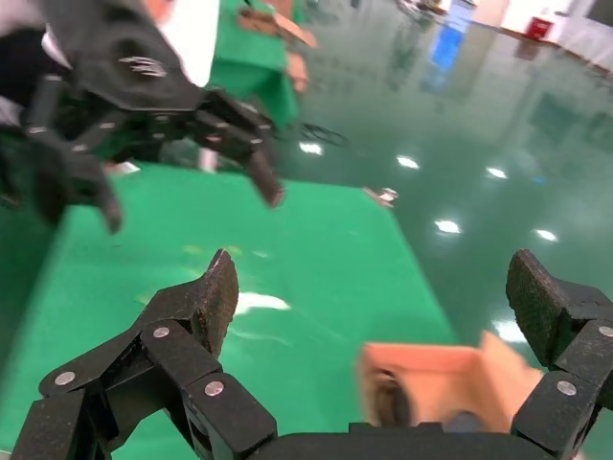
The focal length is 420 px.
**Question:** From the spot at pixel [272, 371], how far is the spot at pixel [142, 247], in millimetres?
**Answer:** 295 mm

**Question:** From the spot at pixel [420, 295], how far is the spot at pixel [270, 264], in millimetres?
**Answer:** 274 mm

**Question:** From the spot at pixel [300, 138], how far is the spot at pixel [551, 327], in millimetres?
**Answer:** 2333 mm

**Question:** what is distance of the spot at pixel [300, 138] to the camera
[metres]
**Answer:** Estimated at 2.376 m.

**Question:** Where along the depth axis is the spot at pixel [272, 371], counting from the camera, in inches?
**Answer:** It's roughly 22.1 in from the lens.

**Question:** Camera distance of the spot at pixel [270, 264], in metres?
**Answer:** Somewhere near 0.722 m.

